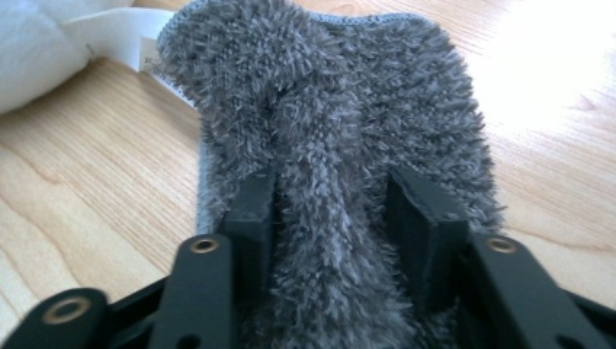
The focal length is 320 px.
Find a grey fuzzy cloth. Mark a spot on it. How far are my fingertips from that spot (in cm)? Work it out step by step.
Where the fingertips would meet: at (332, 192), depth: about 11.2 cm
Grey fuzzy cloth: at (330, 96), depth: about 9.2 cm
Forward = object depth - fingertip depth = 9.2 - 11.2 = -2.0 cm
Right of the fingertips: about -0.2 cm
Down from the fingertips: about -2.9 cm
Total distance = sqrt(forward^2 + right^2 + down^2) = sqrt((-2.0)^2 + (-0.2)^2 + (-2.9)^2) = 3.5 cm
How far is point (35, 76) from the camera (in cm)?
13.1
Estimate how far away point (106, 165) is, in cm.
13.1
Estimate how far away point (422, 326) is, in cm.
7.7
